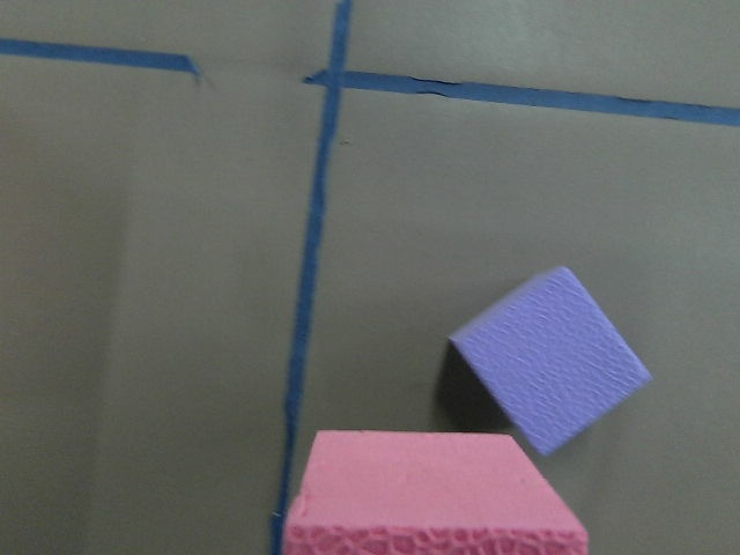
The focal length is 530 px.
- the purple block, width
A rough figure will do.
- 6cm
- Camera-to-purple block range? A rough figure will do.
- 24cm
